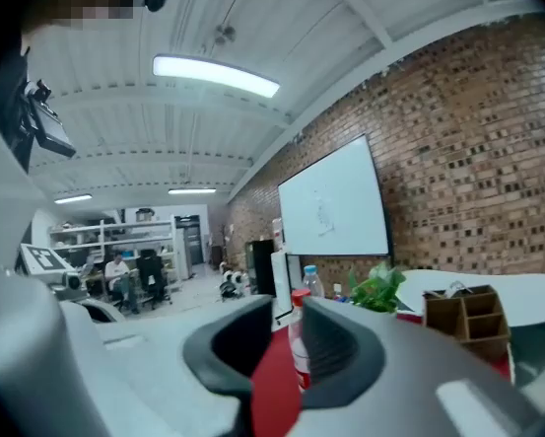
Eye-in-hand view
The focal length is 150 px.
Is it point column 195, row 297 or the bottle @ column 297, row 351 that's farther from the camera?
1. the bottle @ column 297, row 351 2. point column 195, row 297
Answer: 2.
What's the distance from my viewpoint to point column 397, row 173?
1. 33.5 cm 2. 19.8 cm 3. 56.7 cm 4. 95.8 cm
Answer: 4.
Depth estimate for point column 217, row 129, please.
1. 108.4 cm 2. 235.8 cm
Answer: 2.
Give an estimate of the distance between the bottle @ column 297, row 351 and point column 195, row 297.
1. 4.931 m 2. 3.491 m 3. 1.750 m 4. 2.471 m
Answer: 2.
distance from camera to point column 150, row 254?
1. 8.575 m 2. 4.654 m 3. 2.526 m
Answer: 3.
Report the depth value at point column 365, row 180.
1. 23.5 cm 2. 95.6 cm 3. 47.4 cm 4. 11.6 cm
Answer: 2.
